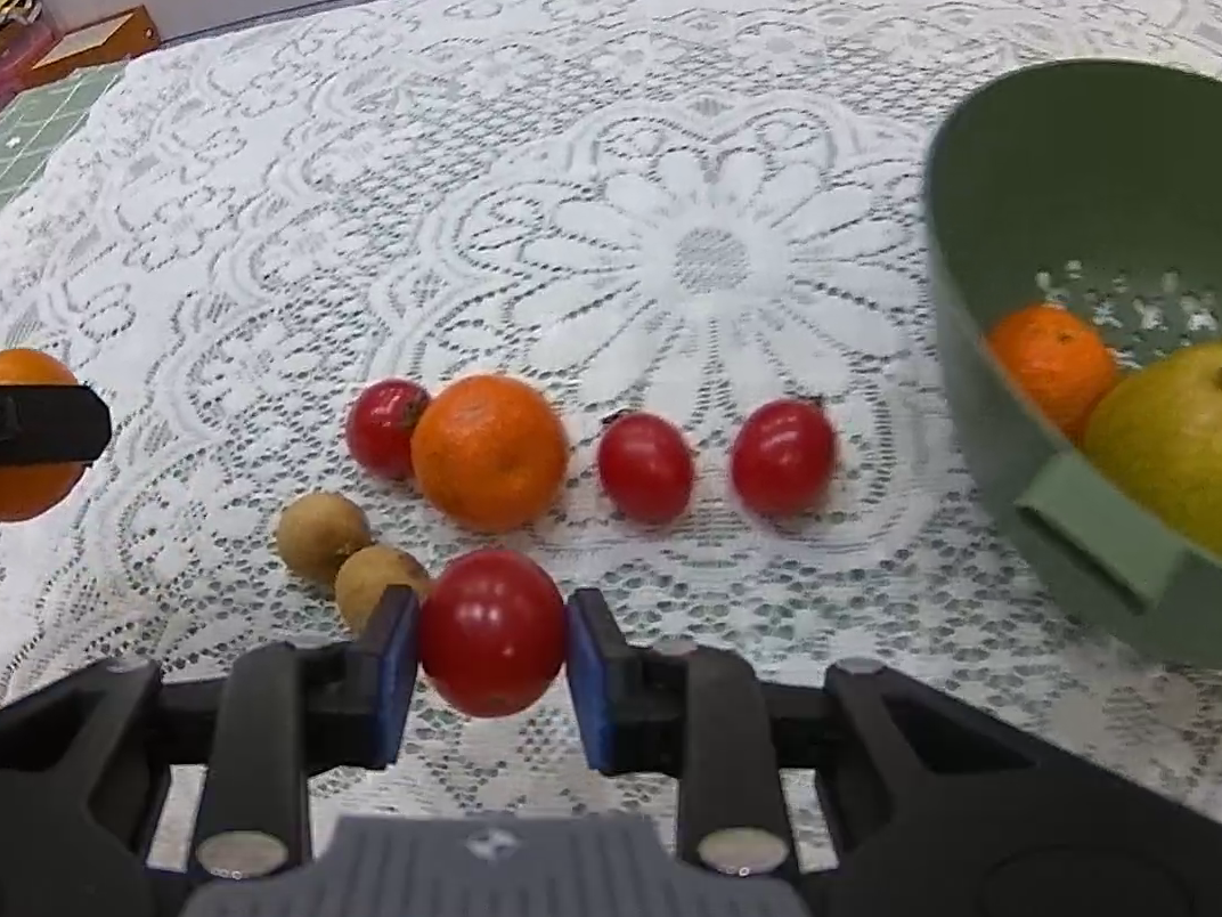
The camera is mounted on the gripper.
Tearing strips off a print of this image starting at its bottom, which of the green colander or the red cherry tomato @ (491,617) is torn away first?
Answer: the red cherry tomato
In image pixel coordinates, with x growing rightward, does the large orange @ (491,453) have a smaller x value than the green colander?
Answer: yes
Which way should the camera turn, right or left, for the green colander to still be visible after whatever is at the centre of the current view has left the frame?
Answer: right
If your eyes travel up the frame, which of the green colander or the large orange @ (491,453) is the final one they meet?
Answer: the green colander
